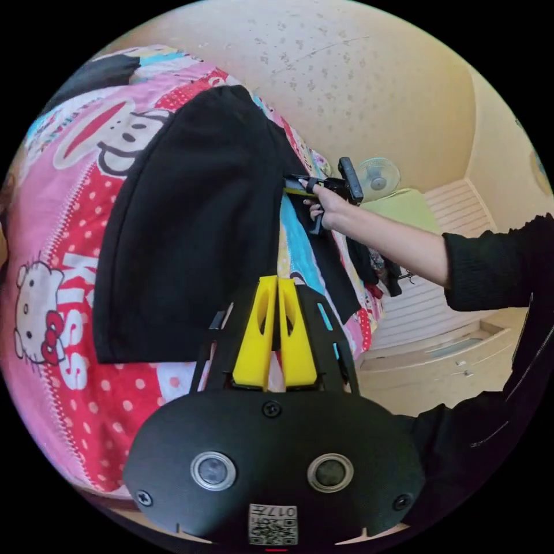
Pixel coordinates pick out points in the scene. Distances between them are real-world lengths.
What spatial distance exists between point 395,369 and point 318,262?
1.88 metres

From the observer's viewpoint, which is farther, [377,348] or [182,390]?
[377,348]

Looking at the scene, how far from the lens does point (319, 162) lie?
108.1 cm

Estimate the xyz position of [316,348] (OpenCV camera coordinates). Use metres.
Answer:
(0.018, 0.032, 0.074)

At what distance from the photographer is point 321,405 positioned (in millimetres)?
47

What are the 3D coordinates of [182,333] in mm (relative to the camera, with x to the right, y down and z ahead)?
(-75, 39, 111)

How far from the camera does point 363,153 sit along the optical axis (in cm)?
116.8

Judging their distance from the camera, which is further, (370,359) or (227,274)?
(370,359)

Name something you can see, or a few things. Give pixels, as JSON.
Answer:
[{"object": "bed", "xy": [52, 242]}]

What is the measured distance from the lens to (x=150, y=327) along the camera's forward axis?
0.306ft

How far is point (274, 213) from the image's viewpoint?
25.1cm

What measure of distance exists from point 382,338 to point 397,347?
0.30m

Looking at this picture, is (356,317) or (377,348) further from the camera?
(377,348)

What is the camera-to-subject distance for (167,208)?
121 mm

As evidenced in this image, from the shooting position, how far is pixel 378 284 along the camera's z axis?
0.86m

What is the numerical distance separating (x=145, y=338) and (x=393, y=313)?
8.627 ft

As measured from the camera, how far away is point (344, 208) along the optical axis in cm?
27.6

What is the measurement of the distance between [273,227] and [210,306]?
0.519ft
